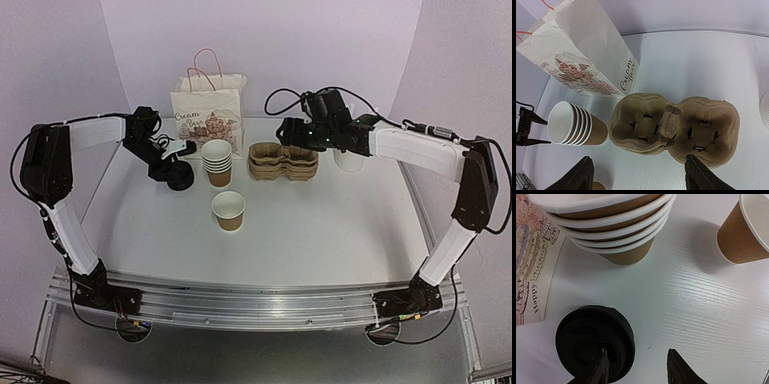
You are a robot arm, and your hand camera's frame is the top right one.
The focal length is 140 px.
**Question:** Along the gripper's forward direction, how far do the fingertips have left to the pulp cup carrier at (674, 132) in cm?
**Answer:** 8.6 cm.

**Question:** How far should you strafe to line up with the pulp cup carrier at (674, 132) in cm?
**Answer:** Right: 5.3 cm.

